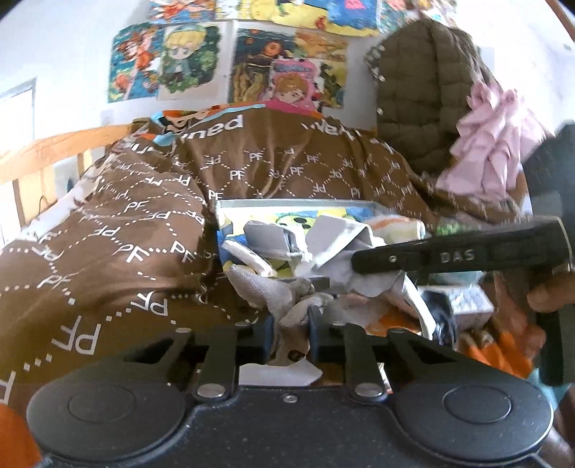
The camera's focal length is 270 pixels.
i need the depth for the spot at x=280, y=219 It's about 0.502 m away.
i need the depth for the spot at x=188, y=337 It's about 0.088 m away.
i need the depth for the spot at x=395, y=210 It's about 0.584 m away.
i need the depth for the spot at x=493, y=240 It's about 0.107 m away.
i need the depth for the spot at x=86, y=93 It's about 0.793 m away.
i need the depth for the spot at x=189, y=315 It's about 0.214 m away.
